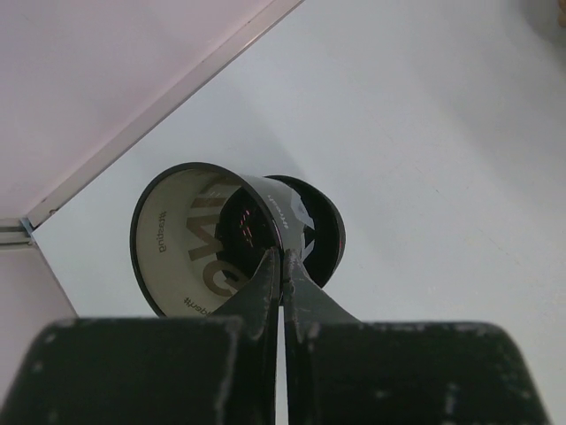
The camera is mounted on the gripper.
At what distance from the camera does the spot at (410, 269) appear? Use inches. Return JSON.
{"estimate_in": 13.7}

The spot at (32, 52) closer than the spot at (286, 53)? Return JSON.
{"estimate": true}

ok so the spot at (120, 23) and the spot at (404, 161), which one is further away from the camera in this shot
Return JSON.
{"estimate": "spot at (404, 161)"}

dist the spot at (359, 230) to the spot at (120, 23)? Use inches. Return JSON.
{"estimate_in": 11.5}

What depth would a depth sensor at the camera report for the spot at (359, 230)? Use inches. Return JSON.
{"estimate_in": 14.2}

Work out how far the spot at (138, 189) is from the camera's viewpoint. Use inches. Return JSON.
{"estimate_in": 16.2}

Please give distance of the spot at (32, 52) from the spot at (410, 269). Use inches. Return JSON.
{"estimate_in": 15.2}

